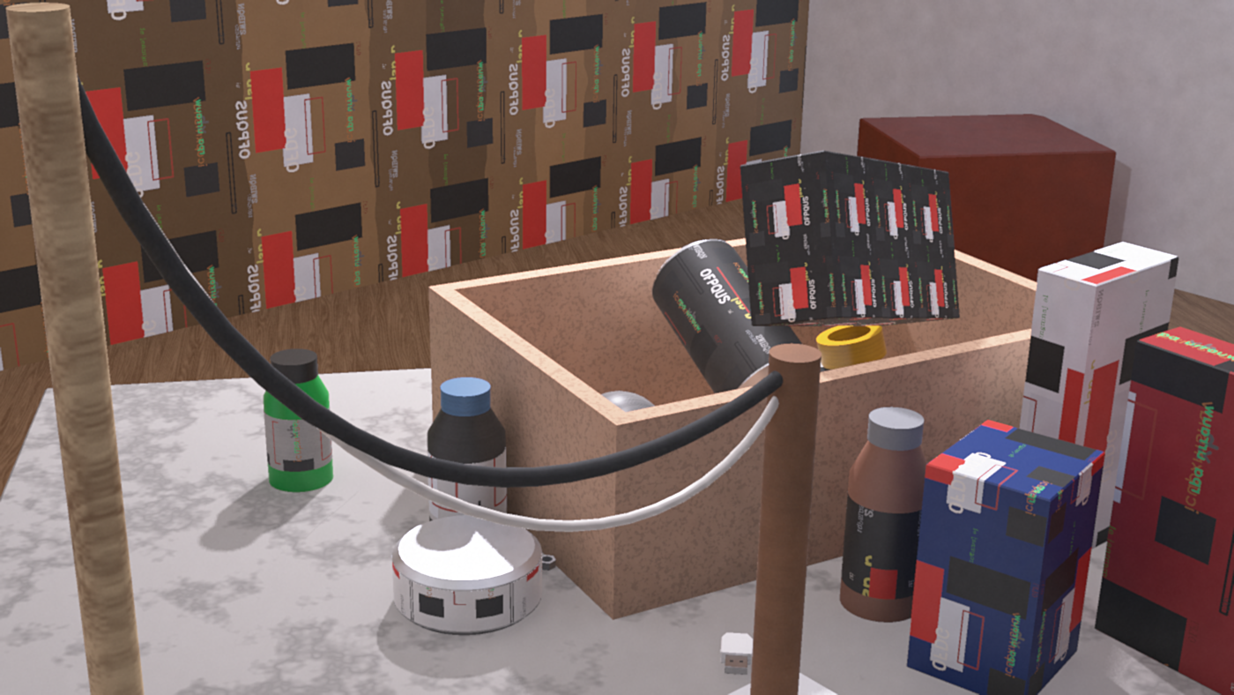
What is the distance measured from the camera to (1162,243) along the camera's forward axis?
12.293 feet

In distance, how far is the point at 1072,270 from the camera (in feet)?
2.92

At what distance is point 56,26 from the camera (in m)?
0.40

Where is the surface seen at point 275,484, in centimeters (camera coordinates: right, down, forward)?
(-22.6, 9.1, 101.2)

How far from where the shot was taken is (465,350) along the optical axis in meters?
0.99

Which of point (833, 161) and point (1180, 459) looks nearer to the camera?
point (1180, 459)

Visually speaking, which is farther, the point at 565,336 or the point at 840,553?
the point at 565,336

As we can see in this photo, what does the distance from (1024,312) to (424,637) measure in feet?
1.58

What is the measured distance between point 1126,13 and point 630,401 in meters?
3.07

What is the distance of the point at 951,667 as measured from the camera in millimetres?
806

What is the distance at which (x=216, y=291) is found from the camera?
339.9cm

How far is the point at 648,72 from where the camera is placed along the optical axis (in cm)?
407.8

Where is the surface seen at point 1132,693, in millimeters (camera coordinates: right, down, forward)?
(271, 182, 804)

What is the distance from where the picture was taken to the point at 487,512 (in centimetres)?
55.9

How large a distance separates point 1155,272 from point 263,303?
281.7cm

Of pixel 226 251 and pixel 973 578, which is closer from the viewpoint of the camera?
pixel 973 578

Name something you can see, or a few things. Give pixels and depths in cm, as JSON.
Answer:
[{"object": "bottle", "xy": [293, 437], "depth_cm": 99.4}, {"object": "box", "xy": [1003, 559], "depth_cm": 76.9}]

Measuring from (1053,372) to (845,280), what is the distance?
137 millimetres
